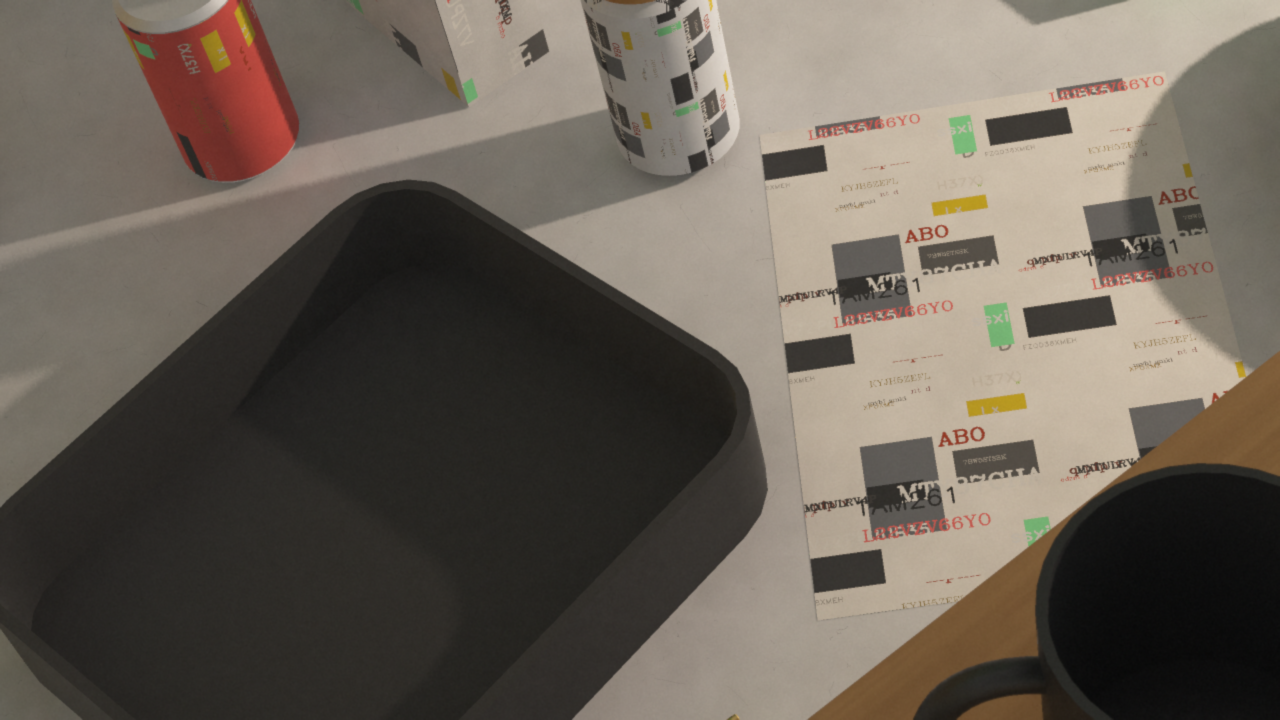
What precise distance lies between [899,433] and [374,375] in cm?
26.4

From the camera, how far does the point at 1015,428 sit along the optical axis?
112.5cm

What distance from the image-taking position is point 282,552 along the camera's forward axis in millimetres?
1148

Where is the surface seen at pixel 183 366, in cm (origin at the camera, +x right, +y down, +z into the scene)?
(-21.8, 0.3, 116.0)

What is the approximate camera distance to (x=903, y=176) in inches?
48.41

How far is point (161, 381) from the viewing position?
3.783 ft

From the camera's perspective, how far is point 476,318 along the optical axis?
3.990 ft

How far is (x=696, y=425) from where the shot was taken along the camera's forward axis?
1.153 meters

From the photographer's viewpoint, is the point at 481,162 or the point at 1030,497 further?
the point at 481,162

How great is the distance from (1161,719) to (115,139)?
0.807 m

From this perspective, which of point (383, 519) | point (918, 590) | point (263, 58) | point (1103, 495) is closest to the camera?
point (1103, 495)

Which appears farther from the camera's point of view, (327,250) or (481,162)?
(481,162)

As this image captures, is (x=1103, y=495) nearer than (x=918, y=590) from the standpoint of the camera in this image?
Yes

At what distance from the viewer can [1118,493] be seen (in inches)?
25.20

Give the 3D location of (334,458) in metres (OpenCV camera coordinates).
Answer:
(-0.148, 0.048, 1.177)

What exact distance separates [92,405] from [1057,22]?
53.8 centimetres

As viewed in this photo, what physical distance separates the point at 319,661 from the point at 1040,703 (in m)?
0.471

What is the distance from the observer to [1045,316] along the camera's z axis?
1161 millimetres

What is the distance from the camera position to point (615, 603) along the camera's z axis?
1.051m

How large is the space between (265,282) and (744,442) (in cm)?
26.0

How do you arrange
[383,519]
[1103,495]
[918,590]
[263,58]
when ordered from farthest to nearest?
[263,58]
[383,519]
[918,590]
[1103,495]

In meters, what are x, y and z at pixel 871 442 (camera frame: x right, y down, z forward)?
(0.108, 0.039, 1.134)

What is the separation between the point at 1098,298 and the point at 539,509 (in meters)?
0.286
